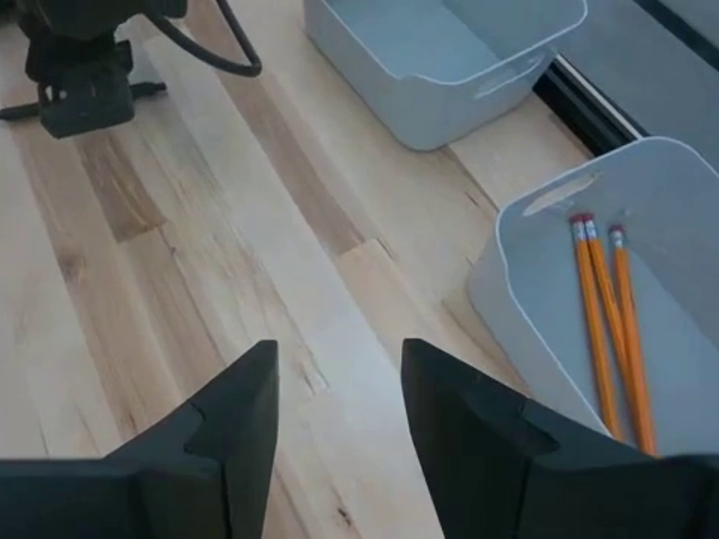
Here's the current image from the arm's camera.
**Question:** Distance, please: fingertips to the pale grey-white bin located at (x=653, y=187).
**Answer:** ~11.9 inches

